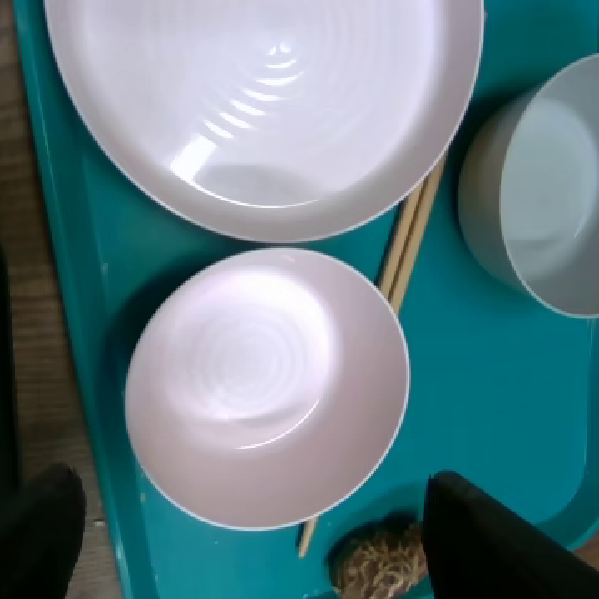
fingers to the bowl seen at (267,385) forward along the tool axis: 5.7 in
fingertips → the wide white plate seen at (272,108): 7.4 in
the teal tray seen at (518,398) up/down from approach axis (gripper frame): Down by 4.6 in
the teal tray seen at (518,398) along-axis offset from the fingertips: 7.3 in
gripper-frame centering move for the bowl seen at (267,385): Right by 0.2 in / down by 3.1 in
